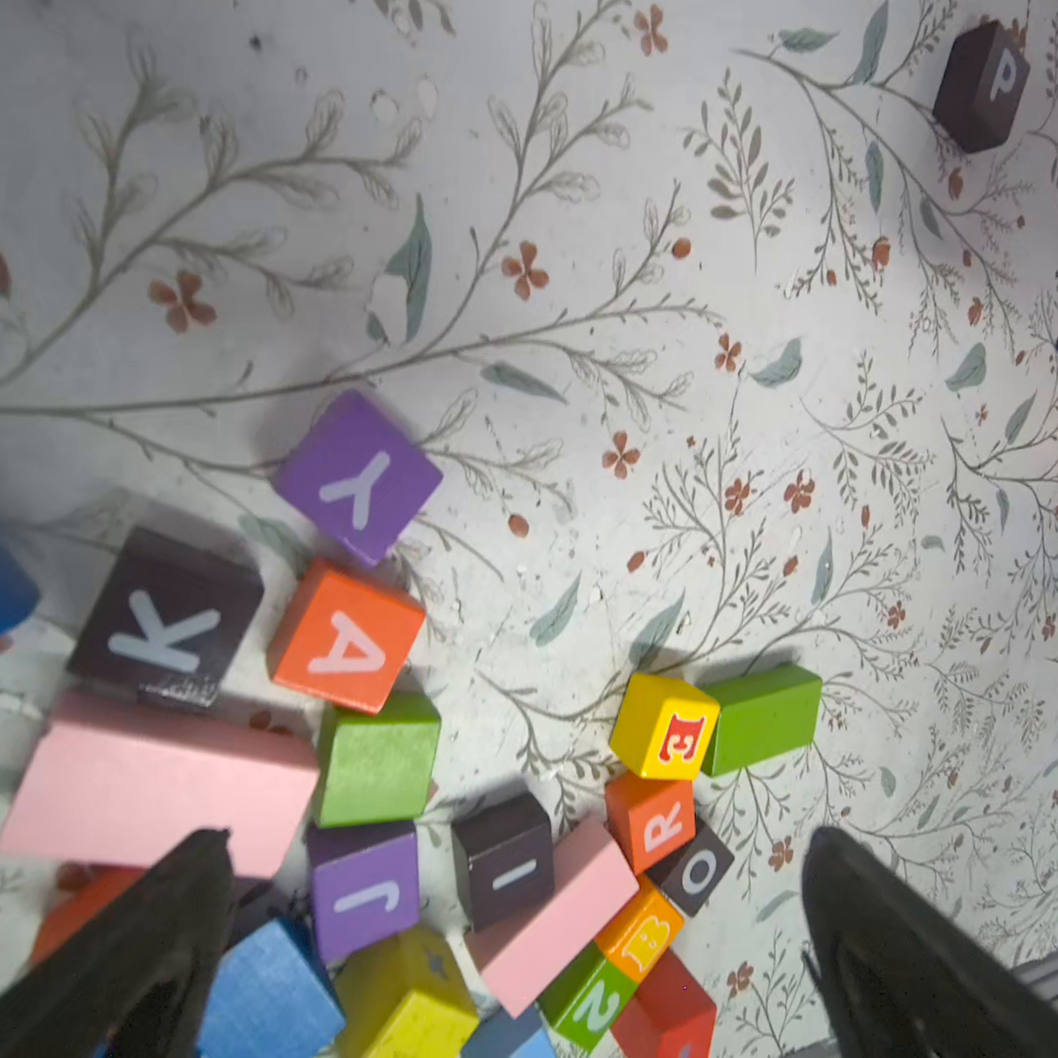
Could you tell me the width of the cube located at [346, 633], in cm? Leave out the unit.

3.2

Give me the width of the purple block located at [358, 479], please. Report lengths in cm. Leave out the unit.

3.1

